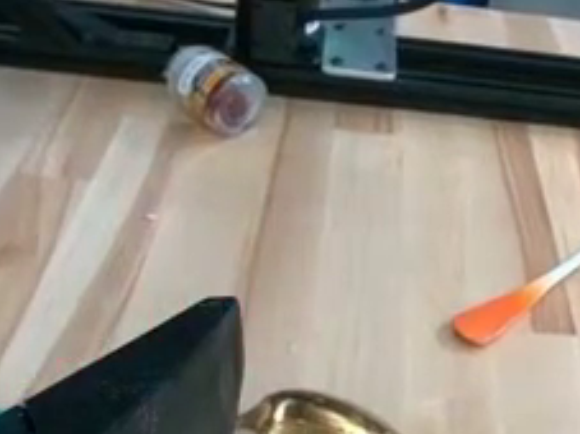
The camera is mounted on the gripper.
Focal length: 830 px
Camera distance of pixel <52, 16>, in centimetres? Digits only.

56.3

Camera distance of pixel <83, 328>, in centimetres? Digits only.

40.0

Camera distance of pixel <471, 151>, in centimetres? Digits only.

53.2

Camera distance of pixel <351, 236>, in centimetres? Digits only.

46.0

Camera distance of pixel <433, 287>, in centimetres? Digits only.

43.1

